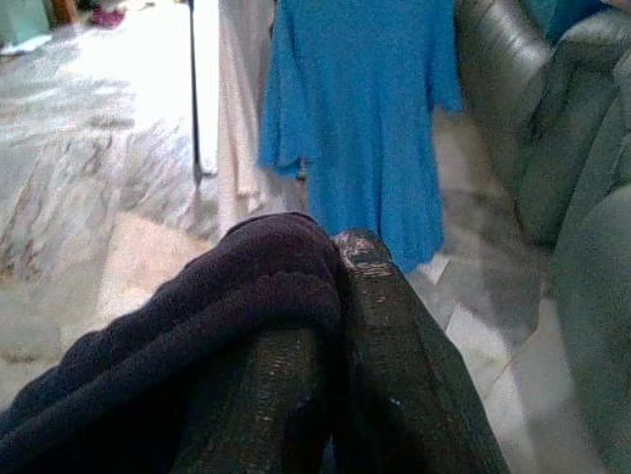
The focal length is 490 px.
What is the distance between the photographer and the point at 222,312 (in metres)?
0.07

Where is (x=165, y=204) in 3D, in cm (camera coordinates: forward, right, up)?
(139.4, -43.0, 9.3)

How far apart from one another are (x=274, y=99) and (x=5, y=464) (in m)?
0.73

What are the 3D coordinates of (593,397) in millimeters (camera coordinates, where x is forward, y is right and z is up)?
(877, 481, -279)

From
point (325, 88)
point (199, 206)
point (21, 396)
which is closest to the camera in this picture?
point (21, 396)

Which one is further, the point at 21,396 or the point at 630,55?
the point at 630,55

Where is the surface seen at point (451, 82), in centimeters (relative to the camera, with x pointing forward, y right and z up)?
(96.5, 26.1, 29.7)

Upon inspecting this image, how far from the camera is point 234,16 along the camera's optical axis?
29.83 inches

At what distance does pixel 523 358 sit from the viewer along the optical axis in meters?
1.03

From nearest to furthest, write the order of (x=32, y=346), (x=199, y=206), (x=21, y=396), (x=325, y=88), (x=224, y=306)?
(x=224, y=306), (x=21, y=396), (x=325, y=88), (x=32, y=346), (x=199, y=206)

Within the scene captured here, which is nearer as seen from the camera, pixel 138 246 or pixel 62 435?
pixel 62 435

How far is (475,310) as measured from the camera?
44.05 inches

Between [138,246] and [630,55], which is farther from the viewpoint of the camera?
[138,246]

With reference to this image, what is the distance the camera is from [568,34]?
101.2 centimetres

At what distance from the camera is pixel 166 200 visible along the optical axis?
1409 mm

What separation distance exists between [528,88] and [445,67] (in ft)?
1.01

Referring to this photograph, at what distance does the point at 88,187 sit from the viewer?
1453 mm

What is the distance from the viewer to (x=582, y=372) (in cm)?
91.1

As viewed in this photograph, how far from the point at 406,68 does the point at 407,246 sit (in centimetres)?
38.8

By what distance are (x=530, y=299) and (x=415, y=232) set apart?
1.040 ft

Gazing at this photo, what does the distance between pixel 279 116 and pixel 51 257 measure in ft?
2.64

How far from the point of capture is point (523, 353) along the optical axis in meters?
1.04
